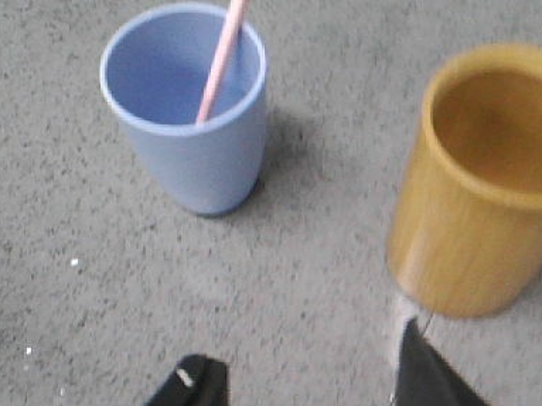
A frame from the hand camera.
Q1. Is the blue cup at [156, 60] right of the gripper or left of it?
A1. left

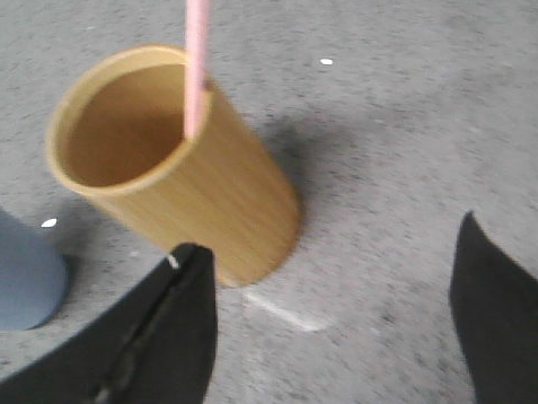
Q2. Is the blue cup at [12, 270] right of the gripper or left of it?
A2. left

